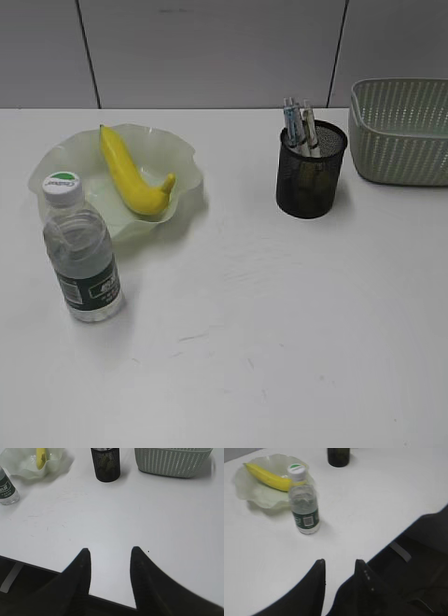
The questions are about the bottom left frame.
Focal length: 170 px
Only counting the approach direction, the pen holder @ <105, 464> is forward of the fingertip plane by 387 millimetres.
